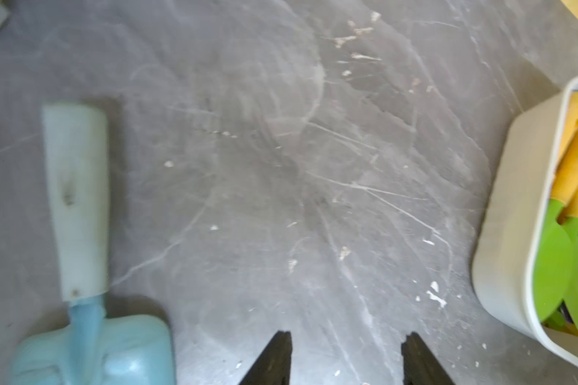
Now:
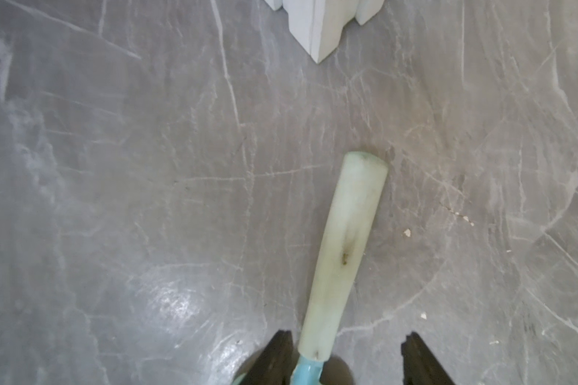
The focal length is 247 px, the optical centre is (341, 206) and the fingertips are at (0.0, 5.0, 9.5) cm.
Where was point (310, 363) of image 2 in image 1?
[81, 305]
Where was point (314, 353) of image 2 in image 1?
[73, 292]
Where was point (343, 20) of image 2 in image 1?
out of view
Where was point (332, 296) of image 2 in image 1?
[67, 236]
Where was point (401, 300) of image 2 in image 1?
[185, 223]
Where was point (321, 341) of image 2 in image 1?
[76, 279]
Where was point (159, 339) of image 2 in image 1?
out of view
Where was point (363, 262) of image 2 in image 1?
[129, 204]
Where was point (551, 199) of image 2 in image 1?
[304, 94]
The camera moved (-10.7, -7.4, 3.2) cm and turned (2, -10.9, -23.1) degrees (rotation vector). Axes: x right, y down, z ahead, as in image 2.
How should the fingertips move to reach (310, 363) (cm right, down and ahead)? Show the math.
Match in image 1: (81, 305)
Lens distortion: small
Corrected for the turn = (81, 305) rotated by (-2, 10.9, 23.1) degrees = (147, 213)
Disparity in x = 147 − 310 = -163 px
Pixels from centre = 147 − 341 = -194 px
Depth = (focal length × move right − pixels from centre × move ahead) / disparity = (247 × (-10.7) − (-194) × 3.2) / (-163) = (-2642.9 − (-620.8)) / (-163) = -2022.1 / (-163) = 12.4 cm
Right of the camera ≈ -1.6 cm
Down from the camera ≈ 7.4 cm
From the fingertips = (right, down, depth) − fingertips = (-1.6, 7.4, 12.4) − (0.0, 5.0, 9.5) = (-1.6, 2.4, 2.9) cm
Would closing now pinch that exact spot? no
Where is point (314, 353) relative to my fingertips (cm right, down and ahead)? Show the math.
Match in image 1: (73, 292)
Lens distortion: small
Corrected for the turn = (73, 292) rotated by (-2, 10.9, 23.1) degrees = (146, 200)
Disparity in x = 146 − 314 = -168 px
Pixels from centre = 146 − 341 = -195 px
Depth = (focal length × move right − pixels from centre × move ahead) / disparity = (247 × (-10.7) − (-195) × 3.2) / (-168) = (-2642.9 − (-624)) / (-168) = -2018.9 / (-168) = 12.0 cm
Right of the camera ≈ -1.3 cm
Down from the camera ≈ 6.7 cm
From the fingertips = (right, down, depth) − fingertips = (-1.3, 6.7, 12.0) − (0.0, 5.0, 9.5) = (-1.3, 1.7, 2.5) cm
Would closing now pinch that exact spot? no
